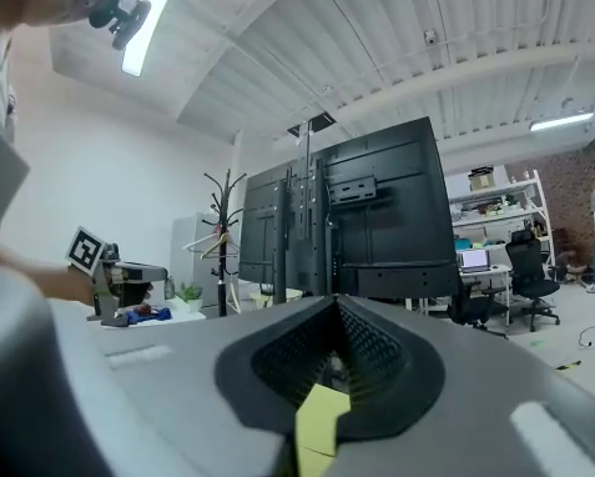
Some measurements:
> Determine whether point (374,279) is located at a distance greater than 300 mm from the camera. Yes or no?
yes
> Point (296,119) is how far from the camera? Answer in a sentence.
Along the camera's viewing axis, point (296,119) is 225.7 cm out.
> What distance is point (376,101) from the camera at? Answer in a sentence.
The z-distance from the camera to point (376,101) is 161.2 cm.
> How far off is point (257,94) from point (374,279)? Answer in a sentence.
Measured point to point, point (374,279) and point (257,94) are 230.6 cm apart.
